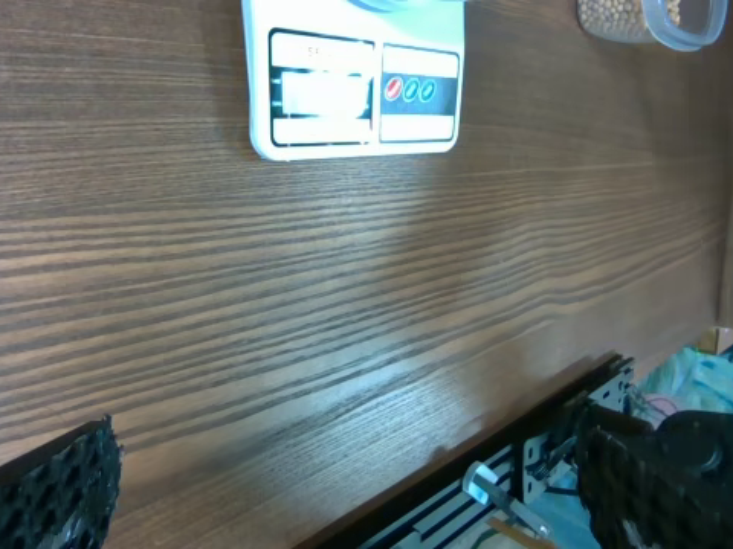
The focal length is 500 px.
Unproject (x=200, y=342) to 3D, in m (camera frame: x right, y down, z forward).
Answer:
(-0.085, 0.035, 0.253)

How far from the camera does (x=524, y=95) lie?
40.6 cm

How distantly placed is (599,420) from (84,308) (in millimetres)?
441

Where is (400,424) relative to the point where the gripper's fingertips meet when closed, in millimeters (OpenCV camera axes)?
(27, 76, 266)

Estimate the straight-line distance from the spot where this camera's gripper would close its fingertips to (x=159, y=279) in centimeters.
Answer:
17.3

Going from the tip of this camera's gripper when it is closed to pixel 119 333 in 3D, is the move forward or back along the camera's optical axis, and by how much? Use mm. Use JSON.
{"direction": "forward", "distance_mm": 132}

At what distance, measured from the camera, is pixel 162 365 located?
24.2cm

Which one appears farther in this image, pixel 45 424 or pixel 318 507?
pixel 318 507

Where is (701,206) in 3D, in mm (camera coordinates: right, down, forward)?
(488, -99, 722)

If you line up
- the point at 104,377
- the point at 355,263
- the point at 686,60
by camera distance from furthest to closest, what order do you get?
the point at 686,60, the point at 355,263, the point at 104,377

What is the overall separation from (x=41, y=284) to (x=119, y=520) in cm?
12.2

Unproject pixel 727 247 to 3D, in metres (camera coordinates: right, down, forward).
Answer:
(0.604, -0.045, 0.828)

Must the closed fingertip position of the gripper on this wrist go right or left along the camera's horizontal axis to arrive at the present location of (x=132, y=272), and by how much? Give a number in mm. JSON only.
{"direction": "left", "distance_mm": 106}

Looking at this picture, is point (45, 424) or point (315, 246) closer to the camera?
point (45, 424)

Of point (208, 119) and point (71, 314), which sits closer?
point (71, 314)

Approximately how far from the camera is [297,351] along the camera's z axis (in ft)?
0.960

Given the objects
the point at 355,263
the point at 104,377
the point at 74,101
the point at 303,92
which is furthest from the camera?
the point at 355,263

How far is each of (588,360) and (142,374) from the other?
0.472m

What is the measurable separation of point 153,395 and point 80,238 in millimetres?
83

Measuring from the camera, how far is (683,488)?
0.071 meters

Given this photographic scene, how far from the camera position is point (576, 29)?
0.444 metres

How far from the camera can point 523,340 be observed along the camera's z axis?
0.454 m

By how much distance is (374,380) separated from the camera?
33.8 cm

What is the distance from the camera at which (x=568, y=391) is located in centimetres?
51.9

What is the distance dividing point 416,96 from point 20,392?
25.6cm

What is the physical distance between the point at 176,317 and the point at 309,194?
100 mm

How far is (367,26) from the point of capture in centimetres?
26.7
